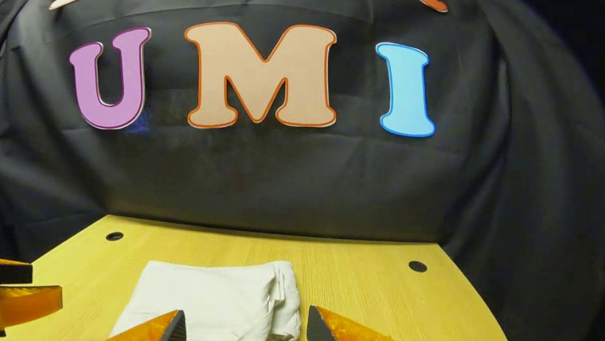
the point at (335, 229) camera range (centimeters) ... 69.1
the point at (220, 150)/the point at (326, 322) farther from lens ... point at (220, 150)
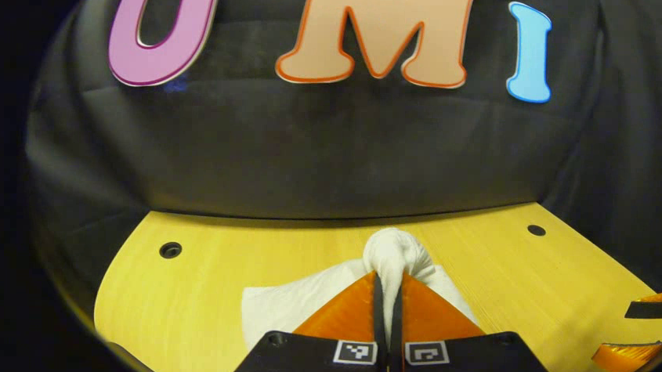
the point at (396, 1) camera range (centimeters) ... 25.9
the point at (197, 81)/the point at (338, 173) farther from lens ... point at (338, 173)
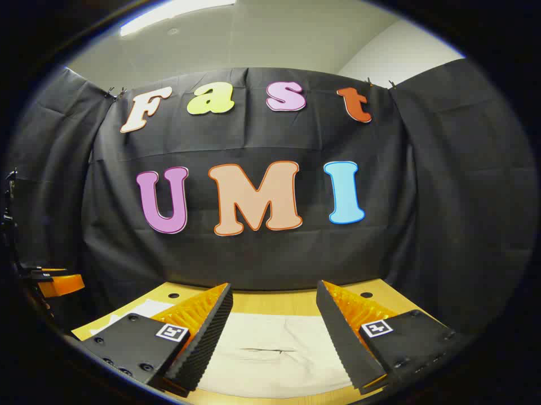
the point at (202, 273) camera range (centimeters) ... 75.6
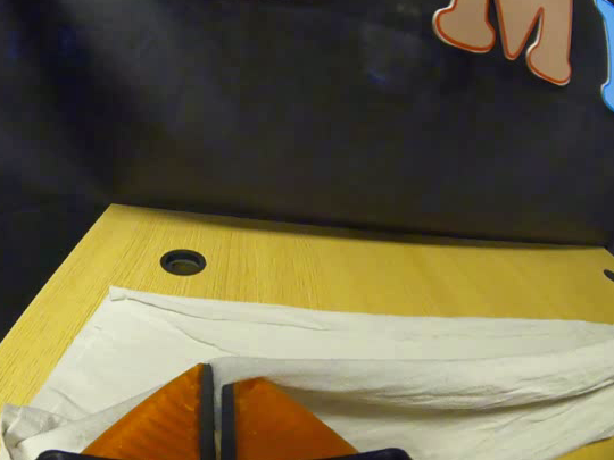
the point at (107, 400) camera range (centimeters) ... 20.3
